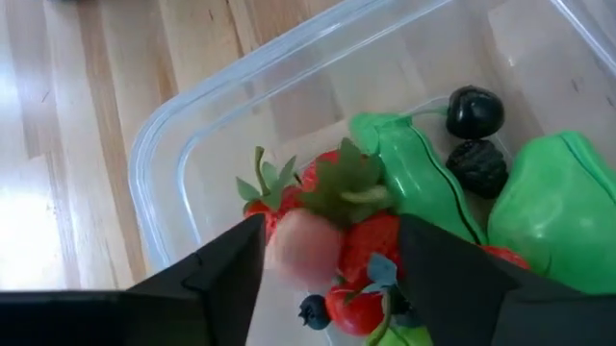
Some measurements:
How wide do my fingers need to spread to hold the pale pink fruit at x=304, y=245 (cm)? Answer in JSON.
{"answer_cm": 2.7}
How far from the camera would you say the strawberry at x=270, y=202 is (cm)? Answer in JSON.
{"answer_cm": 13.0}
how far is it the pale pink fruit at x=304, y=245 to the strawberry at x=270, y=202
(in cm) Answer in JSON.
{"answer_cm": 2.6}
